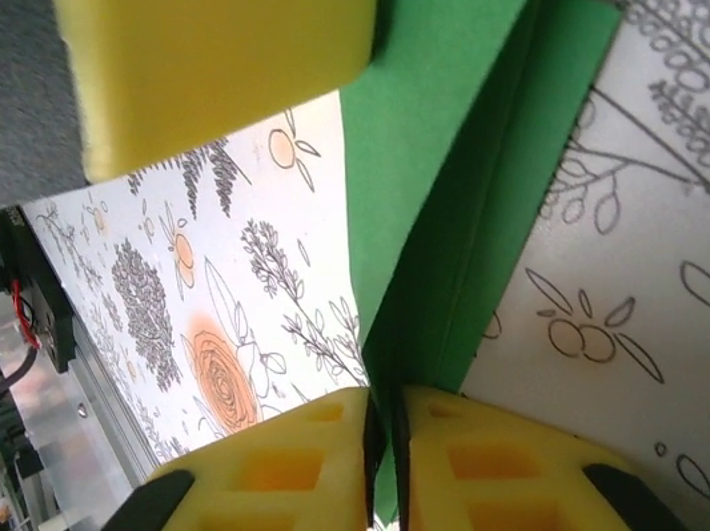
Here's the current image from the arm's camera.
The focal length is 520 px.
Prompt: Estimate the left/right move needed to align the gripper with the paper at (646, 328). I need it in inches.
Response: 1.2 to the right

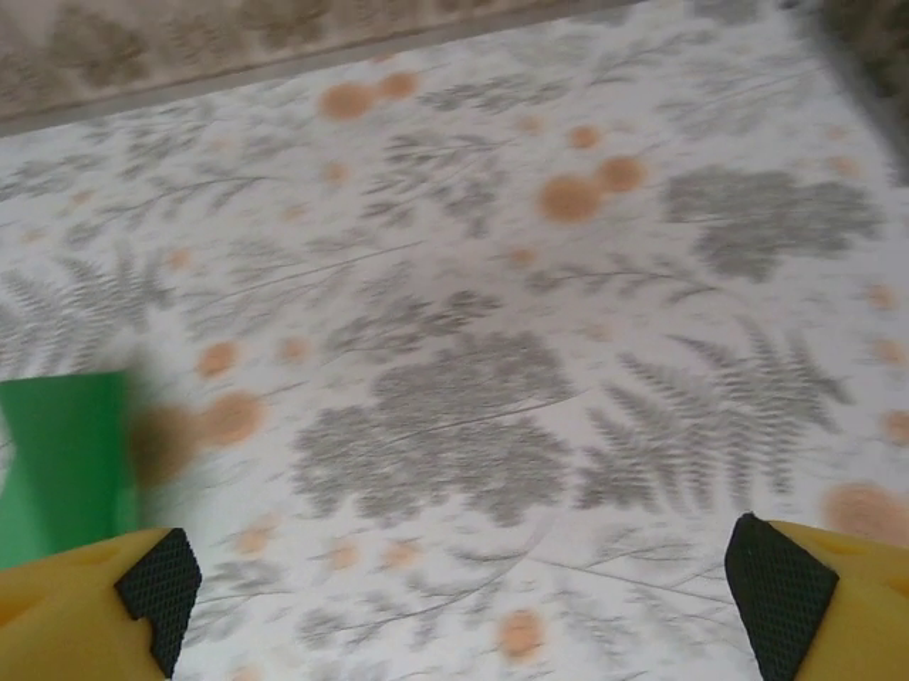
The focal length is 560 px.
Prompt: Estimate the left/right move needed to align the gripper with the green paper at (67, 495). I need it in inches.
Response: 7.1 to the left

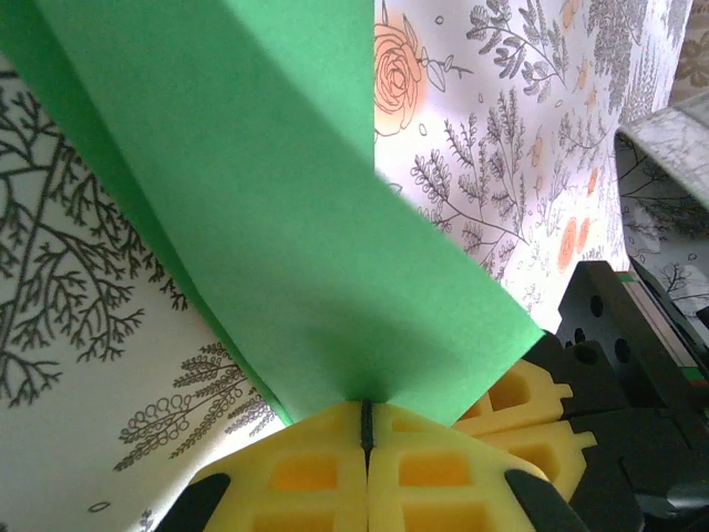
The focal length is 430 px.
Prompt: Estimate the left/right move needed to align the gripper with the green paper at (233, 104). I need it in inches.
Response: 0.7 to the left

